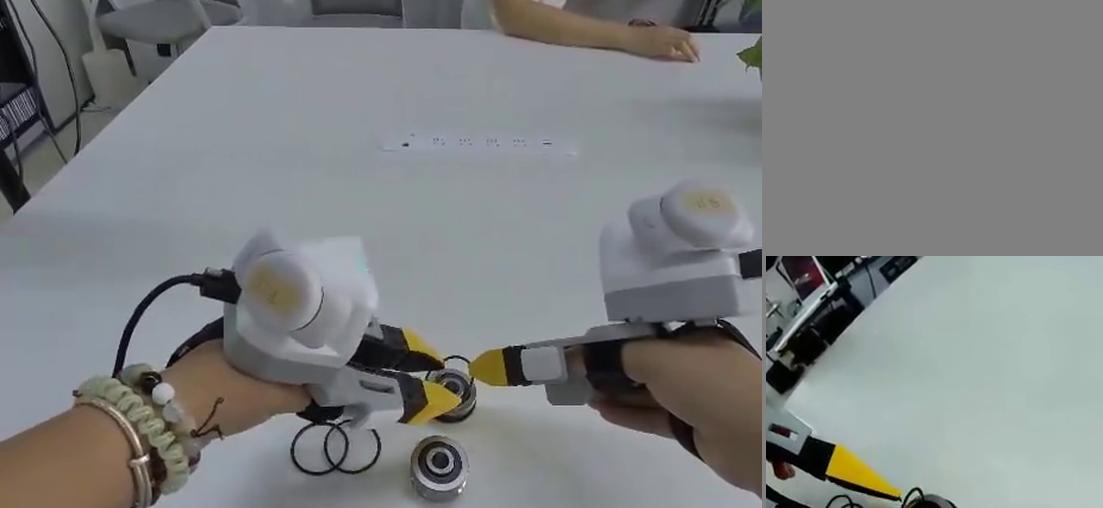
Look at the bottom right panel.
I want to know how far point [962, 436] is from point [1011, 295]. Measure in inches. 8.4 inches
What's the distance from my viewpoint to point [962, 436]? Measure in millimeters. 191 millimeters
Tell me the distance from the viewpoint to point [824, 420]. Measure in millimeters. 335 millimeters
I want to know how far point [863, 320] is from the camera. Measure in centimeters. 58.4 centimeters
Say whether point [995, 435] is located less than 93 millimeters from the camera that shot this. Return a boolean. False
